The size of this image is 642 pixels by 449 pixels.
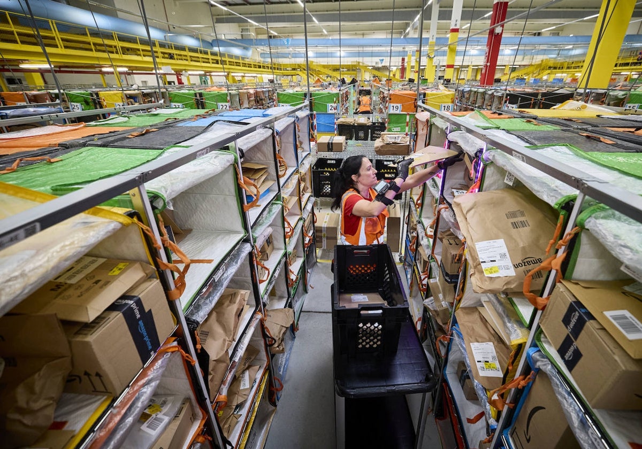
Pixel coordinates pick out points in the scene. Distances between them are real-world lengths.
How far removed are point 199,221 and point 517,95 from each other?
8603 mm

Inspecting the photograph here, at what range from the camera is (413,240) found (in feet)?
11.5

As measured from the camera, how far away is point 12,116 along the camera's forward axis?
3.76 metres

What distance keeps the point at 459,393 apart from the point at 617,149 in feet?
5.63

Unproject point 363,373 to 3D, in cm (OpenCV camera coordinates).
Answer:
(25, 88, 163)

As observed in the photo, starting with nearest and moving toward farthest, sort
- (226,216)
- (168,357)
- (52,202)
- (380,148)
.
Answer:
(52,202) < (168,357) < (226,216) < (380,148)

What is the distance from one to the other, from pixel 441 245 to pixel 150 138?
229 cm

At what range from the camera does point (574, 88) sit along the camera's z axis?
724 centimetres

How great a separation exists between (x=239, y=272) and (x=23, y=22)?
23.7 feet

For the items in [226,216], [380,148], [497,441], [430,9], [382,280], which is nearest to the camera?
[497,441]

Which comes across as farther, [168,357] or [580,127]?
[580,127]

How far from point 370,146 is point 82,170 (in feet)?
18.0

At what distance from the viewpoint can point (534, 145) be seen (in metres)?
1.36

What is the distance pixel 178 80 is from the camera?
11.2 meters

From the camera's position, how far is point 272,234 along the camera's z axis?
2676 mm

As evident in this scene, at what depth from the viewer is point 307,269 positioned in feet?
13.3

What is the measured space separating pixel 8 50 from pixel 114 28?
2.95m

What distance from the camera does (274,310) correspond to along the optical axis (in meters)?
2.59

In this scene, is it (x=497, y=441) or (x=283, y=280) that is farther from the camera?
(x=283, y=280)

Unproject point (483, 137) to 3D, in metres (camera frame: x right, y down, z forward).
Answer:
(0.86, -0.46, 1.45)

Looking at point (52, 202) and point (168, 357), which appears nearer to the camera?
point (52, 202)

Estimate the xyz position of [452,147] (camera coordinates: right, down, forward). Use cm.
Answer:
(105, -61, 219)

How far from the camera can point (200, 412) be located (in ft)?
4.50
